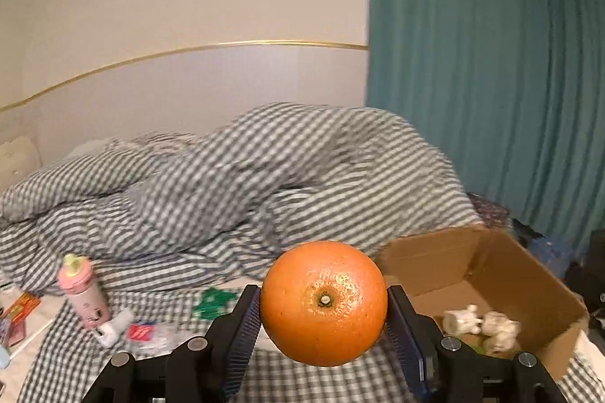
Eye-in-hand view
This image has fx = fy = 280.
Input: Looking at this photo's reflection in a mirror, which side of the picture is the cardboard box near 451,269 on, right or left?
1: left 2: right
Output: 1
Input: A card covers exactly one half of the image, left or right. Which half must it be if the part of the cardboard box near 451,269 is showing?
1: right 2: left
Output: 2
